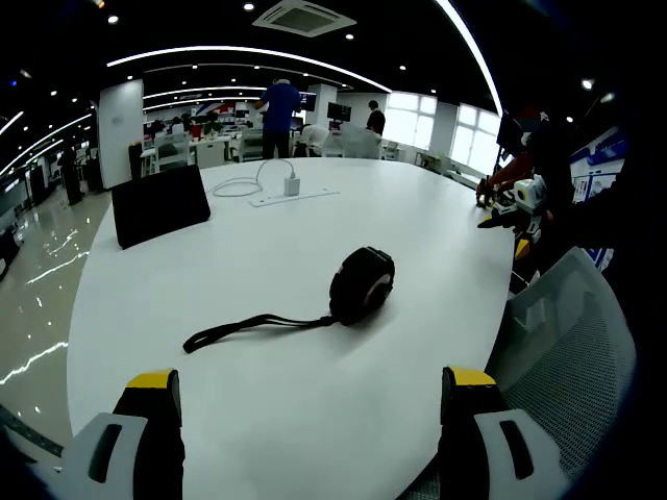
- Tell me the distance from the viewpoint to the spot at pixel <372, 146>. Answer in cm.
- about 169.1 cm
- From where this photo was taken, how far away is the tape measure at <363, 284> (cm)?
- about 23.3 cm
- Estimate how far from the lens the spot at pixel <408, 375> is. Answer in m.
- about 0.216 m
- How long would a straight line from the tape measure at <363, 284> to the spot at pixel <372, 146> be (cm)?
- about 184.2 cm
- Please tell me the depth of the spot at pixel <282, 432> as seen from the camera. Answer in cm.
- about 15.7 cm
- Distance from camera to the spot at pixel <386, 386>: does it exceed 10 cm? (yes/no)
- yes
